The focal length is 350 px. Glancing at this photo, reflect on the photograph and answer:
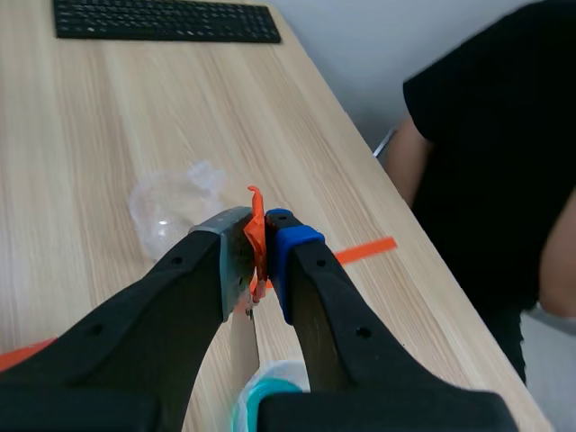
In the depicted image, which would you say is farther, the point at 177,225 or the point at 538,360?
the point at 538,360

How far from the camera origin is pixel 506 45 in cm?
50.8

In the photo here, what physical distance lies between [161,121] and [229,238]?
50.8 cm

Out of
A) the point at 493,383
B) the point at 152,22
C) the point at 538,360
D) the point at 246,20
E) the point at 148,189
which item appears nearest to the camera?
the point at 148,189

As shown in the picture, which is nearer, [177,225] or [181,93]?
[177,225]

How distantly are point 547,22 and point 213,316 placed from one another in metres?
0.600

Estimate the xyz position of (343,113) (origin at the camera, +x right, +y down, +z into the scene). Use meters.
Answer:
(0.097, -0.194, 0.682)

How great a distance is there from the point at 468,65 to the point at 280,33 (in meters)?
0.410

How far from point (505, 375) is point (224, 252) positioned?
520mm

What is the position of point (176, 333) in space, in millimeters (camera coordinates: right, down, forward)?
(-27, 28, 82)

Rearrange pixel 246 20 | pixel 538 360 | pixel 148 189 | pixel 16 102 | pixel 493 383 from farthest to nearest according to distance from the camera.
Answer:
1. pixel 538 360
2. pixel 246 20
3. pixel 16 102
4. pixel 493 383
5. pixel 148 189

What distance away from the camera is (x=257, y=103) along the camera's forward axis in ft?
2.074

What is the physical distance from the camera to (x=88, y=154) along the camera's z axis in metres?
0.487

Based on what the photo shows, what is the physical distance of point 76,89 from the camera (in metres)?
0.541

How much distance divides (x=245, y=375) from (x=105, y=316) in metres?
0.359

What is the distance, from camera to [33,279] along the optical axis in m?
0.384

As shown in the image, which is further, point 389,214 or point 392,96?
point 392,96

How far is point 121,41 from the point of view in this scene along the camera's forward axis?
627 millimetres

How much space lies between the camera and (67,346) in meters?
0.060

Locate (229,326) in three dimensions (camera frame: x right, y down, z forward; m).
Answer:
(-0.075, 0.133, 0.416)

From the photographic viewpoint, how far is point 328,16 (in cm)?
81.2

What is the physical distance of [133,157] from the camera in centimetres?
50.4

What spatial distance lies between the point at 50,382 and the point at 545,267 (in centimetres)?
67.5
